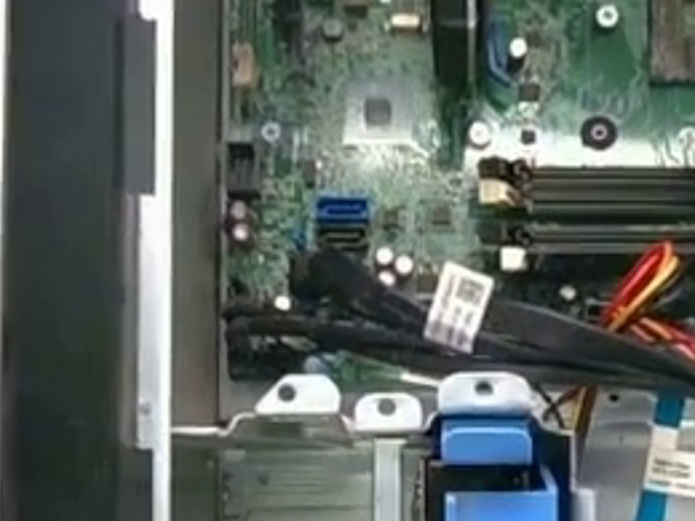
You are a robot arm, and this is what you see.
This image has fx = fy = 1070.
Of the two, the spot at pixel (573, 228) and the spot at pixel (41, 153), which one is farther back?
spot at pixel (573, 228)

What's the as-the-crow-flies distance from the spot at pixel (25, 153) to the spot at pixel (14, 279)? Measure in cm. Roughly is fine. Number only.
2

what depth is the spot at pixel (608, 161) at
Measure in cm. Roughly is fine. Number only.
34

Determine whether the spot at pixel (690, 458) is located at a distance greater than 10 cm from the camera.
Yes

